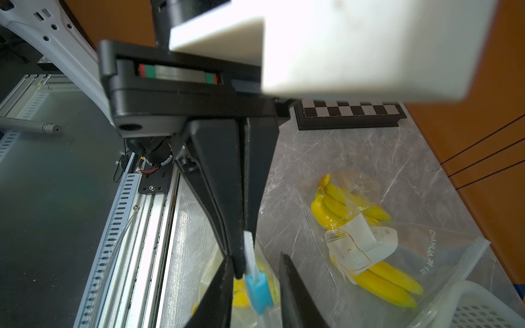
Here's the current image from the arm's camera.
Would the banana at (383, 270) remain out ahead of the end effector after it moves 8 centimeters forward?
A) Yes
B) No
A
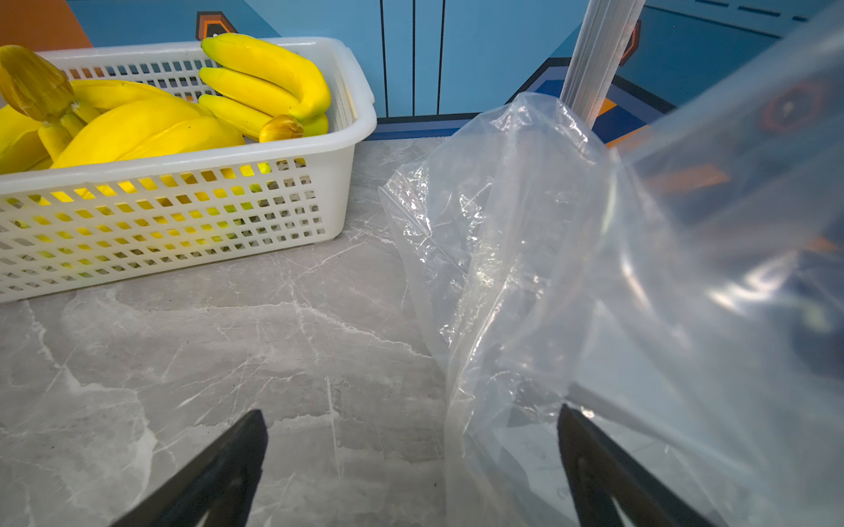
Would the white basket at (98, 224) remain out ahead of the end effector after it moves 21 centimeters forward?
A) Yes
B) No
B
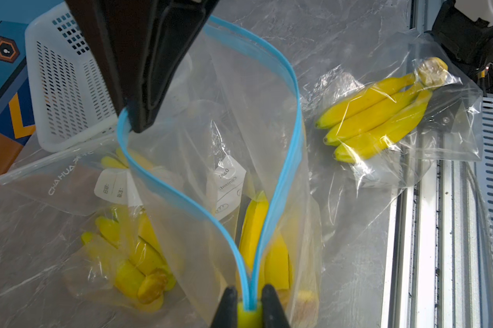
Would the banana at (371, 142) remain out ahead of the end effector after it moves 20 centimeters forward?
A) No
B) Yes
B
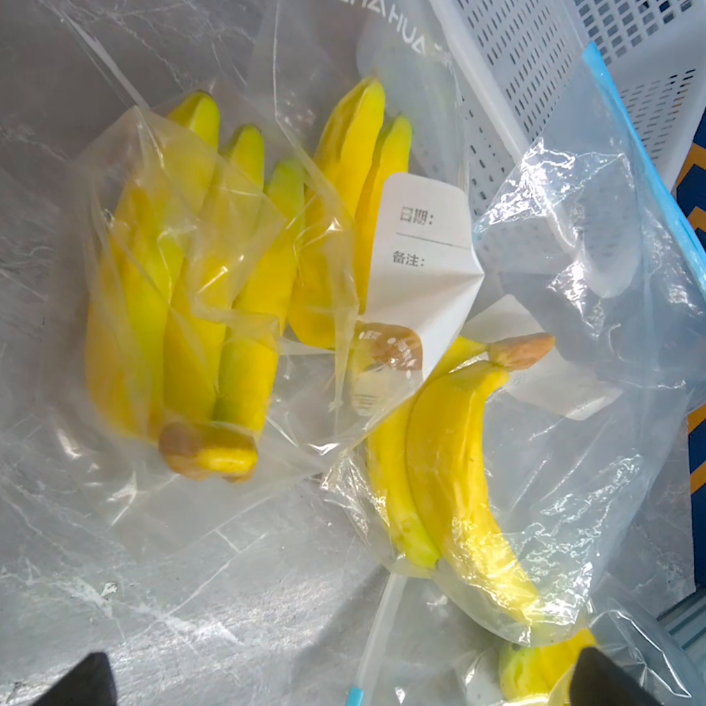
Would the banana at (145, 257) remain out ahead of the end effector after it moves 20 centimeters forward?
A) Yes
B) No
B
